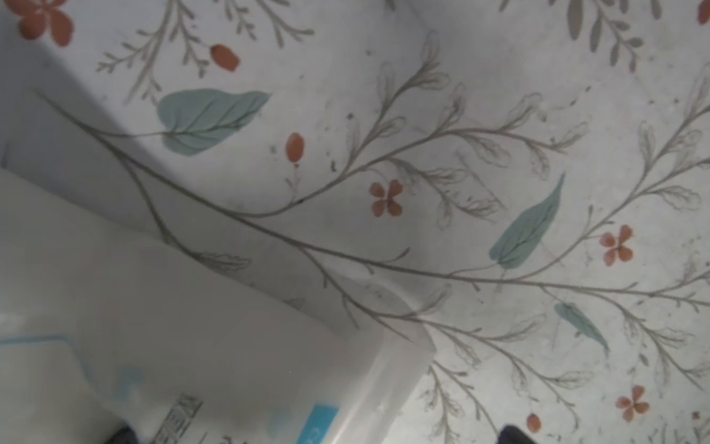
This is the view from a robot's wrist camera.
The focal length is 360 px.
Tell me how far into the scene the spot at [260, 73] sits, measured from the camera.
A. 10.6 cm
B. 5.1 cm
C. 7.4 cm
A
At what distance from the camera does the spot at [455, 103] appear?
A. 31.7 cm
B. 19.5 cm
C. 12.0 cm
C
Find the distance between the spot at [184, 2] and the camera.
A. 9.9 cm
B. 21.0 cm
A
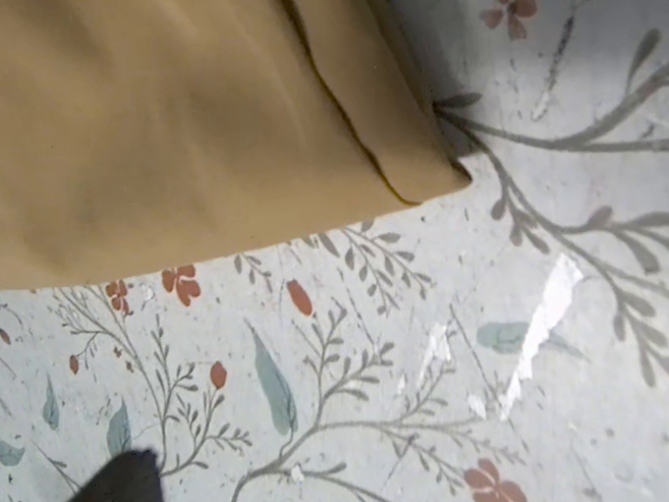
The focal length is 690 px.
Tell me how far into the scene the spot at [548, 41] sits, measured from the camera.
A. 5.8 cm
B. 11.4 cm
B
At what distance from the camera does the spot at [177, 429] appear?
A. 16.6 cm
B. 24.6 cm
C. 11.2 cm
B
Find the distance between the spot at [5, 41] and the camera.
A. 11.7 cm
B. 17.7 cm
B
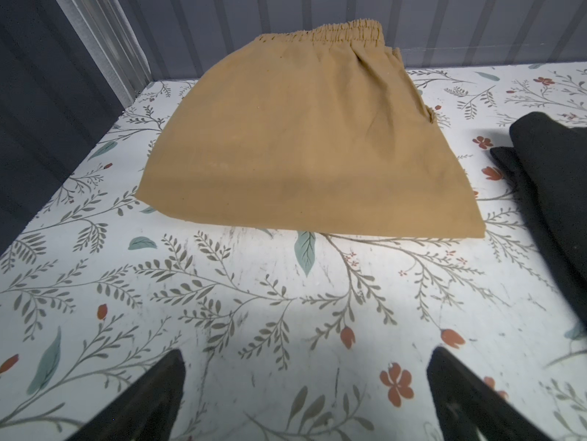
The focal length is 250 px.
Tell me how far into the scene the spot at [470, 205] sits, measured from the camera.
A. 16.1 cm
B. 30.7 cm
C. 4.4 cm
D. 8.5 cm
A
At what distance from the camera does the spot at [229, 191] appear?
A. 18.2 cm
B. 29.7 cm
A
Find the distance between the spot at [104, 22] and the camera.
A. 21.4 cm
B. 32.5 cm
B
